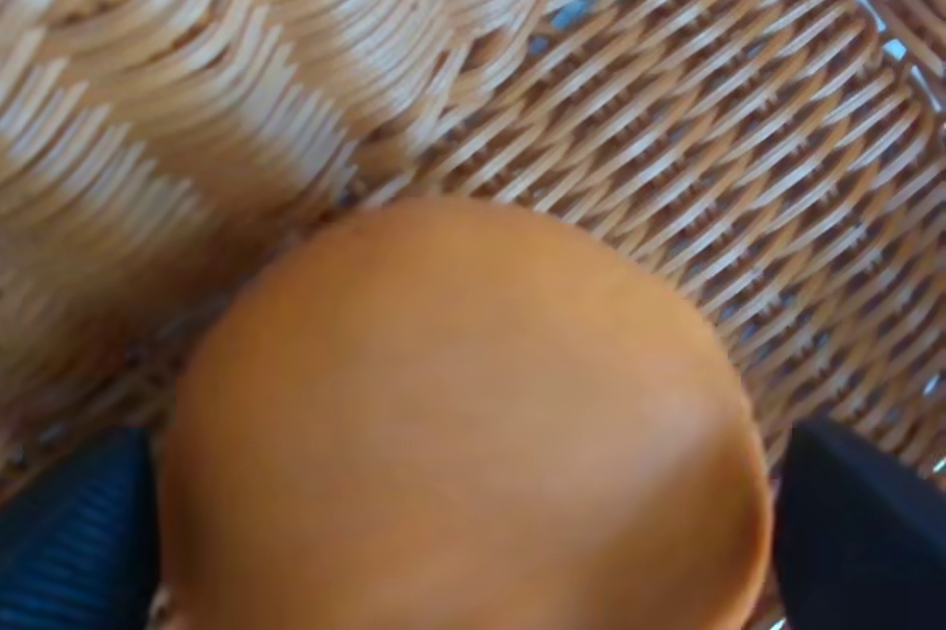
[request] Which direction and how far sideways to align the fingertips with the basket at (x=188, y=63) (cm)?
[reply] left: 3.3 cm
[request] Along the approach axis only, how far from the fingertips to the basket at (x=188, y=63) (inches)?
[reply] approximately 0.5 in
